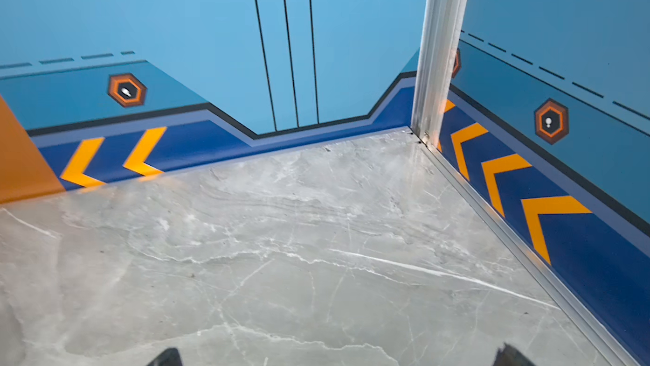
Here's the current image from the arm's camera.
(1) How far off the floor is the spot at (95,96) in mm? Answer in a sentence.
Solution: Its height is 107 mm.
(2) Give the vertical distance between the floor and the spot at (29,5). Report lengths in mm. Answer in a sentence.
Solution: Its height is 210 mm.
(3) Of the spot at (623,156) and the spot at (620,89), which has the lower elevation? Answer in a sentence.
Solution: It's the spot at (623,156).
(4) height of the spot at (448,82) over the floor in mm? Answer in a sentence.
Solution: It's 73 mm up.
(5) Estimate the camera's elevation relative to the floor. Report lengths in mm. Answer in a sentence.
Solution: It's 279 mm up.
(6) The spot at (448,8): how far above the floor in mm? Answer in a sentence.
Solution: Its height is 173 mm.
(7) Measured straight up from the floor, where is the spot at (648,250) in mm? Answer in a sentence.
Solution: Its height is 51 mm.
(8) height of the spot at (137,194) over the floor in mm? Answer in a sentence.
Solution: Its height is 0 mm.
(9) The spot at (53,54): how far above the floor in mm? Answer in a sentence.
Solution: It's 161 mm up.
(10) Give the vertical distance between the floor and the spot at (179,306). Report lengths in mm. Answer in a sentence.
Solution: Its height is 0 mm.
